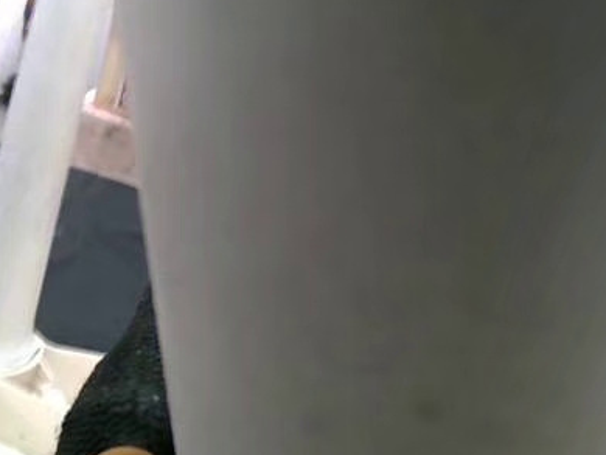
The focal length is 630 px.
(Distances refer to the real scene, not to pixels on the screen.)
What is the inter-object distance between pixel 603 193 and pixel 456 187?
0.44 inches

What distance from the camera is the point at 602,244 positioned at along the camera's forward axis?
4.9cm

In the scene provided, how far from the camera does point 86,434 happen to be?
0.219 ft

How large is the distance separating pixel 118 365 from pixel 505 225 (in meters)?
0.045

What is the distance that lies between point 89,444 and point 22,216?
0.319 m

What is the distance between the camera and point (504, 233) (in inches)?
1.93

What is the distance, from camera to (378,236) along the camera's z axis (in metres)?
0.050

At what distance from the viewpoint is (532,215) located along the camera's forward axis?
48 mm

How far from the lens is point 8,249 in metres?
0.353

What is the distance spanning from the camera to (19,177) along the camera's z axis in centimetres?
34.8

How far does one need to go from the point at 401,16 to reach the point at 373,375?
0.100ft

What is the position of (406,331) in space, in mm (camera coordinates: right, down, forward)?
(9, 9, 53)

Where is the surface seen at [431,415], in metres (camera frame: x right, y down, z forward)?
(0.011, 0.017, 0.057)

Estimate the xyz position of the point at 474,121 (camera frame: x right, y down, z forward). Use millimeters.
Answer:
(12, -8, 46)

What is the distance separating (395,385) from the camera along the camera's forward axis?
0.056m

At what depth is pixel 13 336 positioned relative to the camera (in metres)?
0.354

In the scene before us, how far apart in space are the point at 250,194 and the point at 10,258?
13.58 inches

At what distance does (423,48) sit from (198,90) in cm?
1.8
